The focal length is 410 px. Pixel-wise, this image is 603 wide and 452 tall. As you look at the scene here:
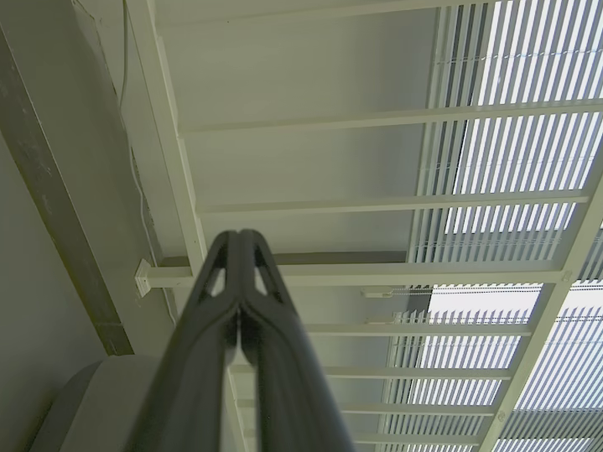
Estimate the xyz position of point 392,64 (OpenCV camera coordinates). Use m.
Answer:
(0.195, -0.354, 0.933)

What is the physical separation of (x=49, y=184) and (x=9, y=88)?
6.67 inches

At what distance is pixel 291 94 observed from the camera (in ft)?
3.143

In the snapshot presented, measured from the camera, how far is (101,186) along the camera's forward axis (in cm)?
77.4

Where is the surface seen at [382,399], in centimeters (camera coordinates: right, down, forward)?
(24.2, 53.0, 131.2)

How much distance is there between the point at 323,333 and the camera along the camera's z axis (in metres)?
1.110

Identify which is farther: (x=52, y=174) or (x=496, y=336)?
(x=496, y=336)

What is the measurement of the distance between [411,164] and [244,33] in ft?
1.703

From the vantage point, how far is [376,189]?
1.131 m

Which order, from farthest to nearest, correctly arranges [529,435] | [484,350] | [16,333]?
[529,435]
[484,350]
[16,333]

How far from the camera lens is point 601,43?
86.4cm

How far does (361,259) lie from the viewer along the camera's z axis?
118.0 cm

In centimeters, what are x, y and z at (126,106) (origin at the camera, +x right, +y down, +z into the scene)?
(-41.4, -28.8, 91.0)

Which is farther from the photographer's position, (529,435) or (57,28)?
(529,435)

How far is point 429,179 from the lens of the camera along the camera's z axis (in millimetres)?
967

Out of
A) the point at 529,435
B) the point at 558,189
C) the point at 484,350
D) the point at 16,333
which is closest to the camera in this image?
the point at 16,333

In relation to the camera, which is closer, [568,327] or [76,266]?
[76,266]

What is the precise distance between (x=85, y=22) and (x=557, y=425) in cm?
190.7

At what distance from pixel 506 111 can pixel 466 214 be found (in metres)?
0.319

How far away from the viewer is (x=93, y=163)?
74.8 cm

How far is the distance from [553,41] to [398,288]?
24.94 inches

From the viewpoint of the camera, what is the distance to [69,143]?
66.3 centimetres

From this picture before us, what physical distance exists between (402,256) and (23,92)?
96.3 cm
